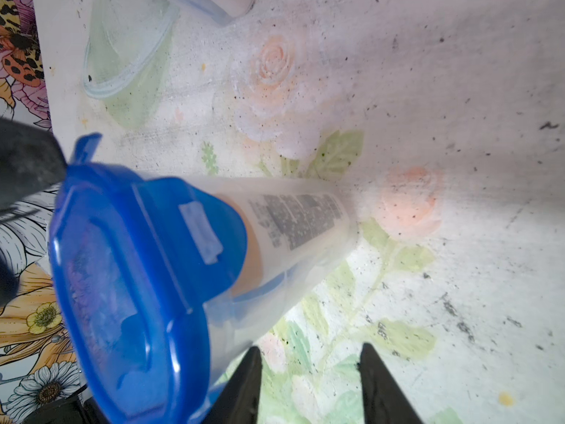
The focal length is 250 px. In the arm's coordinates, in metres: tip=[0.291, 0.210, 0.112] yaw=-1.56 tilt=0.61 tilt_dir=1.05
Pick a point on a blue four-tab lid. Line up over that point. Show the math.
Blue four-tab lid: at (149, 242)
Going straight down, the gripper lands at: (384, 264)
Error right in the picture ≈ -0.026 m
Error up in the picture ≈ 0.047 m
Picture right, in the arm's axes = (cos(yaw), sin(yaw)) = (cos(-1.56), sin(-1.56)) = (0.011, -1.000)
Picture up, in the arm's axes = (-sin(yaw), cos(yaw)) = (1.000, 0.011)
Move = error right · picture right + error up · picture up = -0.026 · (0.011, -1.000) + 0.047 · (1.000, 0.011) = (0.047, 0.027) m
New position = tip + move = (0.291, 0.210) + (0.047, 0.027) = (0.338, 0.237) m
Length of the move = √(0.047² + 0.027²) = 0.054 m
Lined up before moving (within 0.02 m)? 0.054 ≥ 0.02, so no
